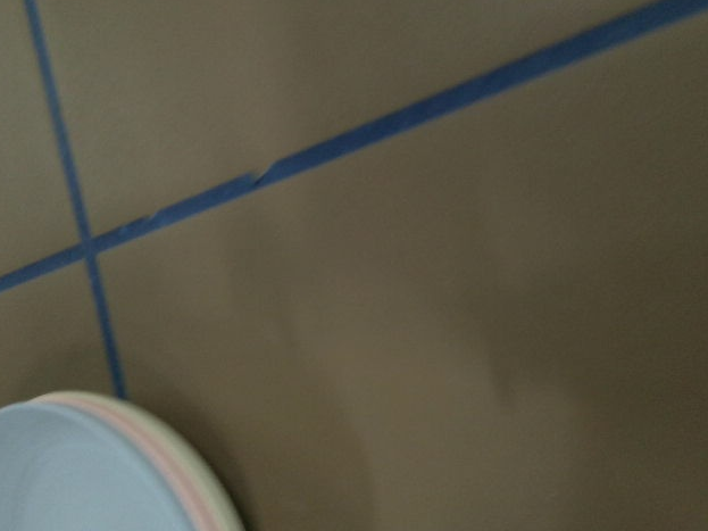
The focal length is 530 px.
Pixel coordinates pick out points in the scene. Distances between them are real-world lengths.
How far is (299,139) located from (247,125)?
0.031 metres

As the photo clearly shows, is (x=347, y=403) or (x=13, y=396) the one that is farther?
(x=13, y=396)

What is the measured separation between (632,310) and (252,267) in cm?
17.2

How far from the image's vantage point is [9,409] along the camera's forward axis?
0.301 meters

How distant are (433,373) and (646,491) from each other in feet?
0.302

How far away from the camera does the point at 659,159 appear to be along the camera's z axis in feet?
0.629

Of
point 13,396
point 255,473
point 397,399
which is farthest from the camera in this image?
point 13,396

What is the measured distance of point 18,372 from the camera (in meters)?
0.350

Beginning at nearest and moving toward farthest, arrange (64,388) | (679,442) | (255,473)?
1. (679,442)
2. (255,473)
3. (64,388)

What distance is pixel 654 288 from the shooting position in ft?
0.641

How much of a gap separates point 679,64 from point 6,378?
1.371 ft

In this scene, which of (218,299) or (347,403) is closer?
(347,403)

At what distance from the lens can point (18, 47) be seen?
329mm

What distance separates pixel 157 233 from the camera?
29.2cm

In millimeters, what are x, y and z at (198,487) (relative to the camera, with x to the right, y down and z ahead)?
(-73, 104, 247)

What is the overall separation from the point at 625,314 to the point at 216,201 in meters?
0.197

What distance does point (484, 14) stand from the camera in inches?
8.39

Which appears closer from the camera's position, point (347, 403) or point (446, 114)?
point (446, 114)

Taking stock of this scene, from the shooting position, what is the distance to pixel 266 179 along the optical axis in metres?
0.261

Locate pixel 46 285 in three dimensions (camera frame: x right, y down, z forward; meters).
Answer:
(-0.195, 0.013, 0.334)

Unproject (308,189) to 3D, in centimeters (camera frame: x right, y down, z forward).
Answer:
(-2.2, -3.7, 25.2)

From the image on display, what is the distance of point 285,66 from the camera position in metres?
0.252
